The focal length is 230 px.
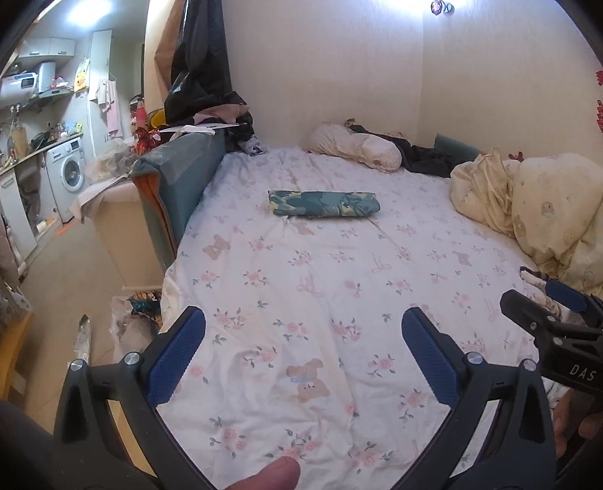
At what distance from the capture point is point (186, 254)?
1.399ft

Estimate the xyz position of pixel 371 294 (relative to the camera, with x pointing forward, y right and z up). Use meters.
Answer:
(0.404, 0.126, -0.096)

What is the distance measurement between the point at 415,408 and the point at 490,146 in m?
1.425

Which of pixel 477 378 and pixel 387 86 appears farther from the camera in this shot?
pixel 387 86

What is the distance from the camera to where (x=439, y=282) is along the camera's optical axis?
423mm

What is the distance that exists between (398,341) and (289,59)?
156.7 centimetres

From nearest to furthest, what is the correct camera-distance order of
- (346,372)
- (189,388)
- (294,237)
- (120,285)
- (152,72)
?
(189,388), (346,372), (294,237), (120,285), (152,72)

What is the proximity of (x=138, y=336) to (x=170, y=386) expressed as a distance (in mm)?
790

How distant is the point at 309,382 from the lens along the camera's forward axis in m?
0.258

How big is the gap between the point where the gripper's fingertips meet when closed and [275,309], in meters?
0.248

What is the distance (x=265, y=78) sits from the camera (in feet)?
3.888

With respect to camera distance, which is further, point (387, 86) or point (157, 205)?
point (387, 86)

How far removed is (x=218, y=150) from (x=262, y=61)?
2.431 ft

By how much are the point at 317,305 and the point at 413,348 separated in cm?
29.6

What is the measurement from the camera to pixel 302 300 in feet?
1.259

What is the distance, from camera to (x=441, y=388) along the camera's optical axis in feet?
0.198

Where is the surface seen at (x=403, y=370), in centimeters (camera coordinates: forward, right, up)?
(27.3, 14.3, -18.4)

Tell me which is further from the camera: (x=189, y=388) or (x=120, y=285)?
(x=120, y=285)

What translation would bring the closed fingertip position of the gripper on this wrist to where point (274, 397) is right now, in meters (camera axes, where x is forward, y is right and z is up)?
(0.104, -0.034, -0.155)

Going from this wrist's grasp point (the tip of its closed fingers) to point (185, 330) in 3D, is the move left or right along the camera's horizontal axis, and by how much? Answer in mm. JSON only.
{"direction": "left", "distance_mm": 50}

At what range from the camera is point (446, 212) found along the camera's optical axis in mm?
708

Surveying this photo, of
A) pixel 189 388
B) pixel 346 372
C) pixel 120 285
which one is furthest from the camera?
pixel 120 285

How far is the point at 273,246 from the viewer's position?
1.645 ft

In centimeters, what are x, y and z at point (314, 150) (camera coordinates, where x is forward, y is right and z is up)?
(130.3, 6.7, 53.9)

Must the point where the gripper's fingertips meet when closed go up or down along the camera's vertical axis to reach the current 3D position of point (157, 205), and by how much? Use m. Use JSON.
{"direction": "up", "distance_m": 0.105}

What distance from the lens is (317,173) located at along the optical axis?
0.968m

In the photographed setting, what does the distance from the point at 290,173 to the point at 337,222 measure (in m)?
0.442
